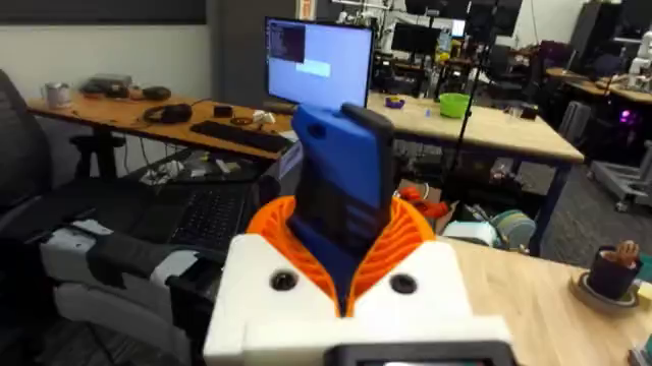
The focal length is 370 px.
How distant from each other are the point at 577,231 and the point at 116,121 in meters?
3.110

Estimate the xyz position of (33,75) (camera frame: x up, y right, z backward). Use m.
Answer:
(0.510, -1.476, -1.847)

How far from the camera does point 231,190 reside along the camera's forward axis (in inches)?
39.62

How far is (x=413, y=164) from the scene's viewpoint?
292.6 cm

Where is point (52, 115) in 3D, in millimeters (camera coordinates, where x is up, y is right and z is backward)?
(285, -1259, -1686)

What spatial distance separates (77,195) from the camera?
1562mm

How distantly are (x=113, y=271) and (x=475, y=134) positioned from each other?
2104 mm

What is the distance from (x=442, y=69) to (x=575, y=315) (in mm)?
3482

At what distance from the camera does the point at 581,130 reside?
4.506 meters

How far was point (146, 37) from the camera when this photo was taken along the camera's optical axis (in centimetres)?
246.1

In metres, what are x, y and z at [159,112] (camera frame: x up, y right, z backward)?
(0.314, -0.813, -1.774)

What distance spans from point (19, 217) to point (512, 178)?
8.717ft

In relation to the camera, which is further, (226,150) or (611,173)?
(611,173)

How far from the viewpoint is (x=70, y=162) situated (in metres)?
1.925

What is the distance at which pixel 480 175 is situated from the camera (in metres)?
2.524

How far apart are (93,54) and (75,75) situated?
166 millimetres

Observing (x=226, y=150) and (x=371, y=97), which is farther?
(x=371, y=97)

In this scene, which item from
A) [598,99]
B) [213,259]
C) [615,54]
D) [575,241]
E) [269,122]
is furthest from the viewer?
[615,54]

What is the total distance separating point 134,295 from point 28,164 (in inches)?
58.67

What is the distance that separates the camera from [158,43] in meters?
2.576

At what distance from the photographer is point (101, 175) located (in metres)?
1.980

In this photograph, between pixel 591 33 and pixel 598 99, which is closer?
pixel 598 99

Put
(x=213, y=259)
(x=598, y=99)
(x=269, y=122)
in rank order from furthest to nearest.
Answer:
1. (x=598, y=99)
2. (x=269, y=122)
3. (x=213, y=259)
